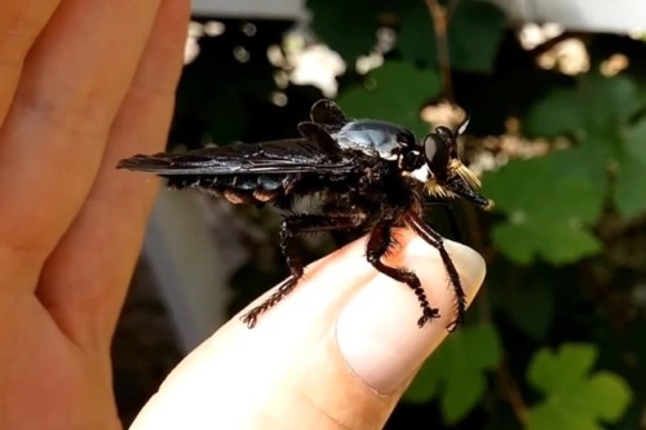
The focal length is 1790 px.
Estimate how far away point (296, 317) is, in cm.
18.1
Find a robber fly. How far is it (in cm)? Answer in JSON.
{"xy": [341, 182], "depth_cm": 18.9}
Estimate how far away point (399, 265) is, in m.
0.183
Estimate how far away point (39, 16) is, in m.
0.163
